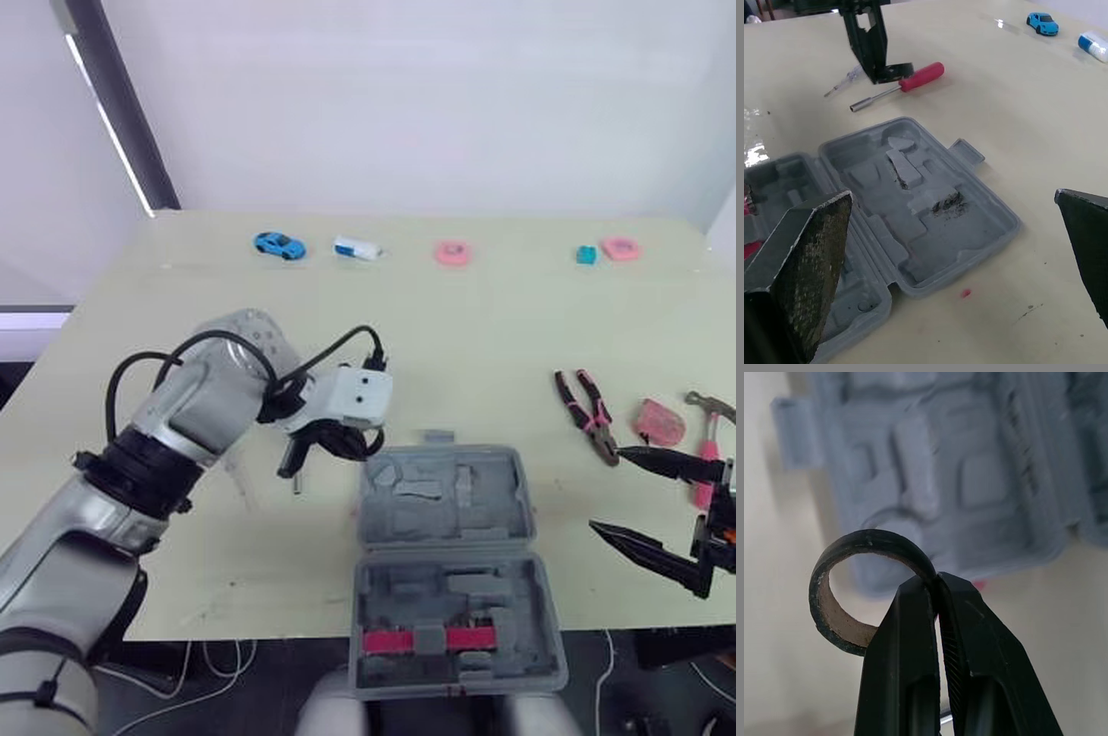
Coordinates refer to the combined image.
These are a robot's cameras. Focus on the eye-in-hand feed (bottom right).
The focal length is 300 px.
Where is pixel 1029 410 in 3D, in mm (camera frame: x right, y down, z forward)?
(52, -73, 154)

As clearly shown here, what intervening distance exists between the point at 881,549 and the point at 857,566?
0.084m

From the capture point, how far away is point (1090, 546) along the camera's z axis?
154 millimetres

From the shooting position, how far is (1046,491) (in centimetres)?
15.4

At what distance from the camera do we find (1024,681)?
2.39 inches

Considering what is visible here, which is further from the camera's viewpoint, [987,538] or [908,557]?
[987,538]

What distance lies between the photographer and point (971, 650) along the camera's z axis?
2.54 inches

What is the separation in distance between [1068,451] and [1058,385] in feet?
0.118

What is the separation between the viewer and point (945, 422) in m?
0.156

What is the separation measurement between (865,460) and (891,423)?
0.023 meters

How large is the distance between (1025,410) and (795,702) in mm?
203

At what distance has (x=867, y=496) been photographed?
152 millimetres

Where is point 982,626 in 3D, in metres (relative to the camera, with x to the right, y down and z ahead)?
(0.013, 0.017, 0.070)

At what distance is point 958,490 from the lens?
6.15 inches

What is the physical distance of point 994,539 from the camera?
0.527 ft

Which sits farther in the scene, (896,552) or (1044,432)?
(1044,432)

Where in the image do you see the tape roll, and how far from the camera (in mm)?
(872, 540), 80 mm
